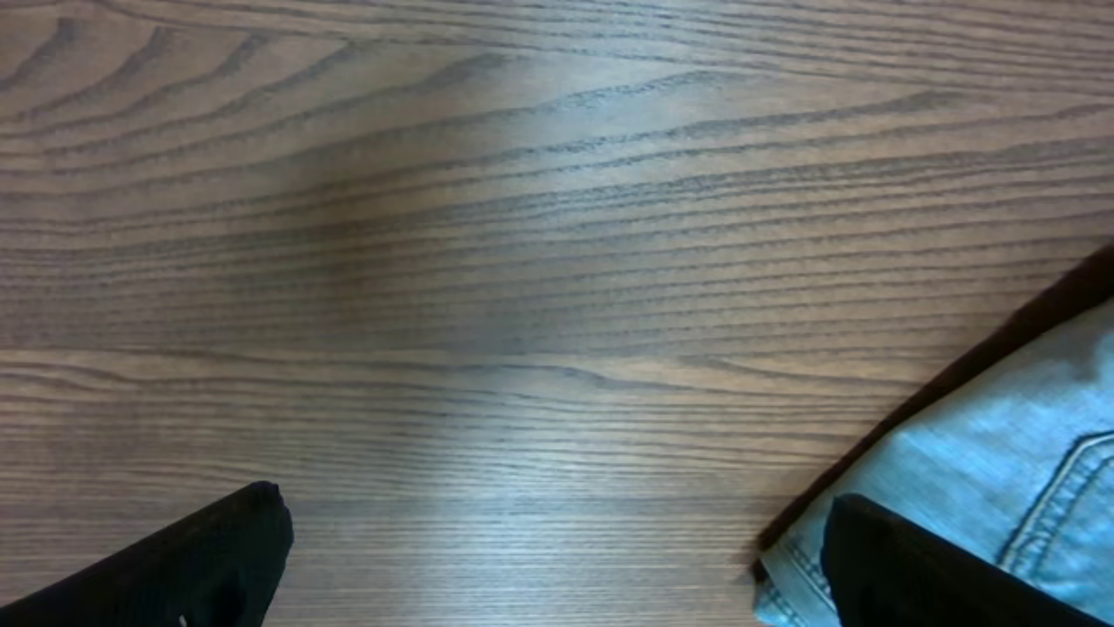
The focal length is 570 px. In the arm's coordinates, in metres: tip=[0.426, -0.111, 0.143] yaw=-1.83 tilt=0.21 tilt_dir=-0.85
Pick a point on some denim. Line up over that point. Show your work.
Denim: at (993, 469)
Going straight down, the gripper lands at: (514, 296)
Offset right in the picture ≈ 0.221 m
Offset up in the picture ≈ -0.080 m
Picture right, in the arm's axes = (cos(yaw), sin(yaw)) = (cos(-1.83), sin(-1.83)) = (-0.256, -0.967)
Picture up, in the arm's axes = (-sin(yaw), cos(yaw)) = (0.967, -0.256)
Move = offset right × picture right + offset up × picture up = 0.221 × (-0.256, -0.967) + (-0.080) × (0.967, -0.256) = (-0.134, -0.193) m
New position = tip + move = (0.426, -0.111) + (-0.134, -0.193) = (0.292, -0.304) m
Distance to move = √((-0.134)² + (-0.193)²) = 0.235 m
Lined up before the move (within 0.02 m)? 0.235 ≥ 0.02, so no
